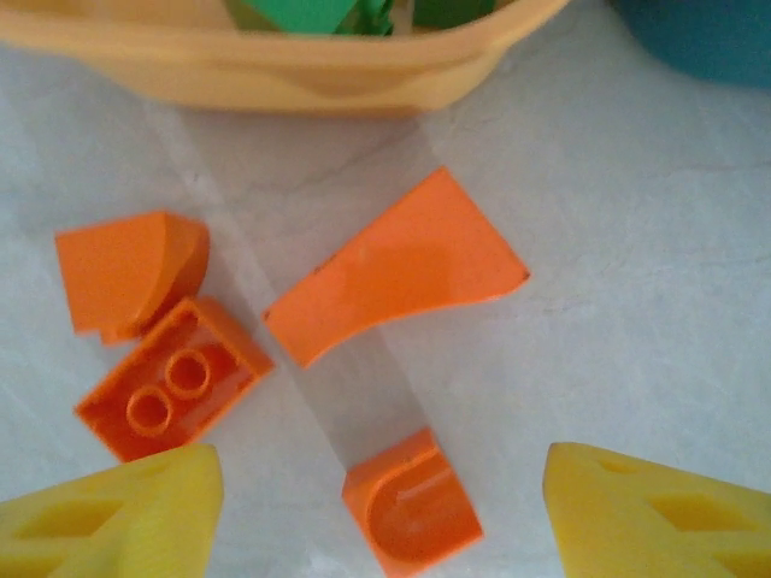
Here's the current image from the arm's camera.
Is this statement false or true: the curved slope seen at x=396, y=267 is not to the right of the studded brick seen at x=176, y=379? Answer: false
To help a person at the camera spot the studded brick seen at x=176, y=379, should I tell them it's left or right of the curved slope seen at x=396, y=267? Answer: left
